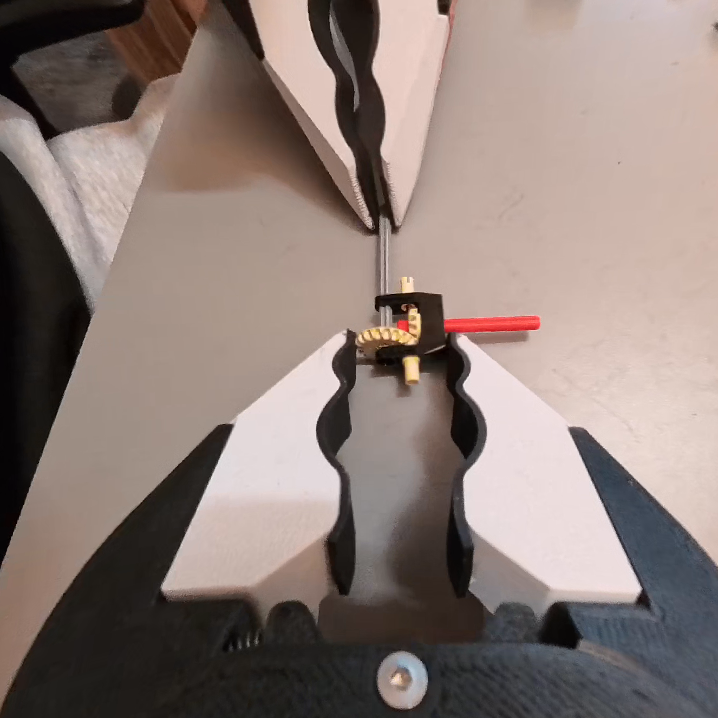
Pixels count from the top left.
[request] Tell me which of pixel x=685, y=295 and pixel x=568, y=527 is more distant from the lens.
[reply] pixel x=685, y=295
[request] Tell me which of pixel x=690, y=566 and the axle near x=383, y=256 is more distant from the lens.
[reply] the axle near x=383, y=256
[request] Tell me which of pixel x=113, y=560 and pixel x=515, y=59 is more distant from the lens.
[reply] pixel x=515, y=59
